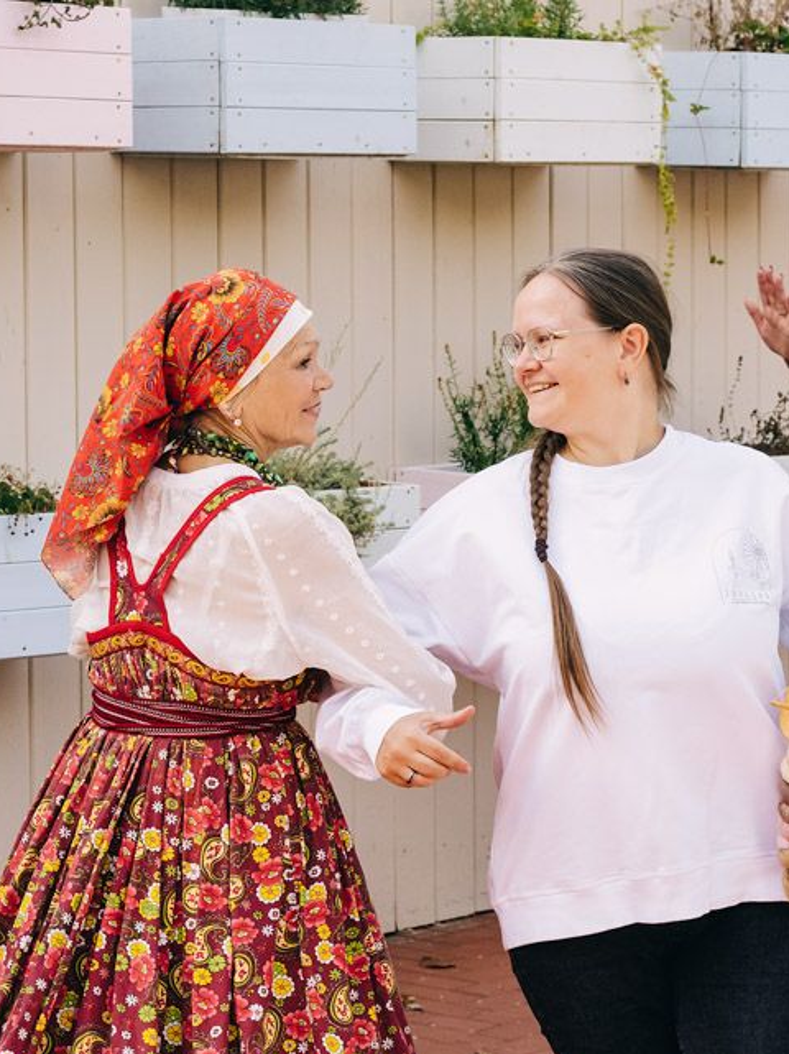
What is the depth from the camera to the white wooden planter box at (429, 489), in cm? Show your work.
Edge pixels: (420, 507), (467, 471)
Actual span across the line of sight ≈ 16.8 cm
Span in pixels = √((467 - 420)² + (507 - 471)²) = 59 px
Focal length ≈ 2420 px
Depth = focal length · actual span / span in pixels = 2420 · 16.8 / 59 = 689.1 cm
